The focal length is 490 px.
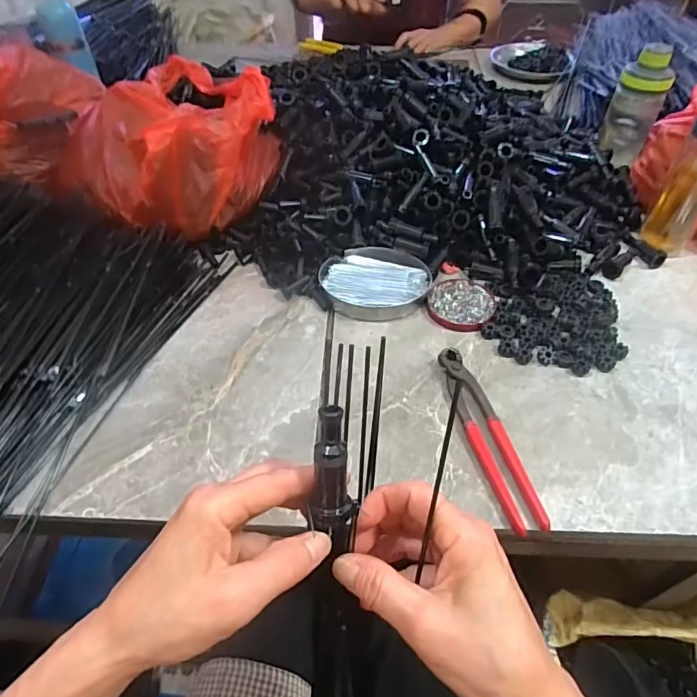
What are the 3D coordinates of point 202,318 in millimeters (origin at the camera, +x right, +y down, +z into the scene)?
(-175, -36, 591)

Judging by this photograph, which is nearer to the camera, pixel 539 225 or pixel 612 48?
pixel 539 225

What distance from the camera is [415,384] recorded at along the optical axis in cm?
52.9

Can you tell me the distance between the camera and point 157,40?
3.812ft

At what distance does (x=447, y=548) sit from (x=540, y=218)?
0.507 meters

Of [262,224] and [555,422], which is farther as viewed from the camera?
[262,224]

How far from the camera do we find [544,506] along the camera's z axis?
16.99 inches

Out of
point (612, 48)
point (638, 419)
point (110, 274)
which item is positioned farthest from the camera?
point (612, 48)

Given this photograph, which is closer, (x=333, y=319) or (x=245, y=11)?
(x=333, y=319)

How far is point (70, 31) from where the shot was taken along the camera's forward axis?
31.95 inches

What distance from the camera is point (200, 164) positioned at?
618mm

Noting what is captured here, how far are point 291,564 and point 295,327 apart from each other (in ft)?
1.171

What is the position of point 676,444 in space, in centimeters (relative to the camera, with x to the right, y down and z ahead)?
(31.8, 9.3, 47.7)

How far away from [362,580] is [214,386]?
309 millimetres

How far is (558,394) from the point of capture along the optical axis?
520 millimetres

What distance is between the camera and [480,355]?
1.818 feet

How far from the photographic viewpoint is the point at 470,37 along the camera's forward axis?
1.191 meters

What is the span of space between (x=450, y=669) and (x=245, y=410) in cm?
32.1

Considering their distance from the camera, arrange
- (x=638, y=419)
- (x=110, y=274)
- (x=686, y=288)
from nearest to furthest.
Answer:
1. (x=638, y=419)
2. (x=110, y=274)
3. (x=686, y=288)

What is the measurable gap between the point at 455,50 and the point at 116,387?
1.099 metres

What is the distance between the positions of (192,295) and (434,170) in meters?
0.366

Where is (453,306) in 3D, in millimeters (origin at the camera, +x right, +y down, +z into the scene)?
(127, -51, 596)

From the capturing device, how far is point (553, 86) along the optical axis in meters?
1.039
